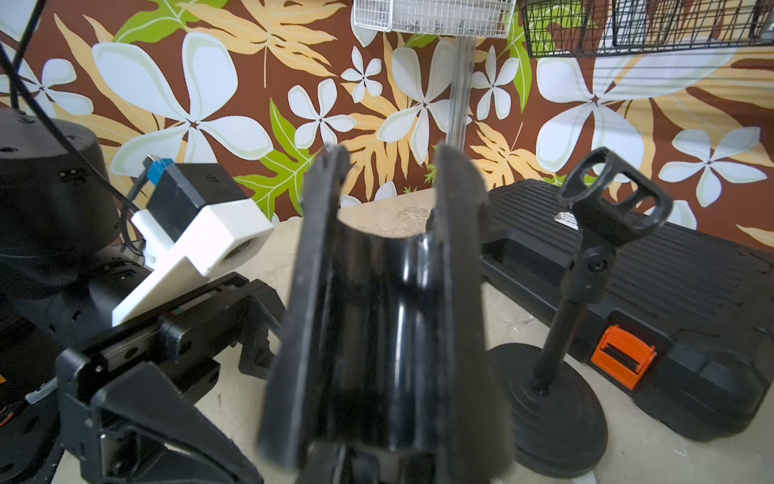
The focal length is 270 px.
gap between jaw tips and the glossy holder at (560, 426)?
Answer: 21.3 cm
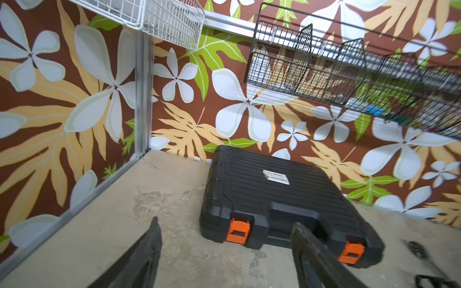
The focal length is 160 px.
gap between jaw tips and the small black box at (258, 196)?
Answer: 26.2 cm
